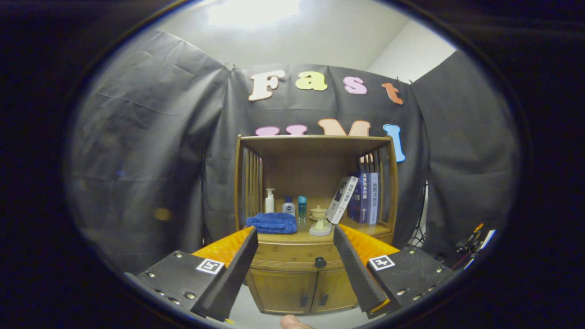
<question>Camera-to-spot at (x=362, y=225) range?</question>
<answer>Roughly 533mm.</answer>
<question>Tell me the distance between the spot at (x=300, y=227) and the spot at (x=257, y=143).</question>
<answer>Roughly 417mm.</answer>
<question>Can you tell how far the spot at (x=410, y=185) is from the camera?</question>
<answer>Roughly 822mm.</answer>
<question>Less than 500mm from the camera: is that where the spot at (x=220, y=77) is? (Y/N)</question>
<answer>N.</answer>
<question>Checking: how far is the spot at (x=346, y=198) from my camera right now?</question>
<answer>Roughly 617mm.</answer>
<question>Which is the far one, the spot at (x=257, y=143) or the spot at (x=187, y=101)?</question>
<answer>The spot at (x=187, y=101).</answer>
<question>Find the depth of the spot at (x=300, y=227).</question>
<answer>Roughly 560mm.</answer>
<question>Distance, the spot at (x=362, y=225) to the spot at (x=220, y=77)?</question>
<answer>Roughly 1464mm.</answer>
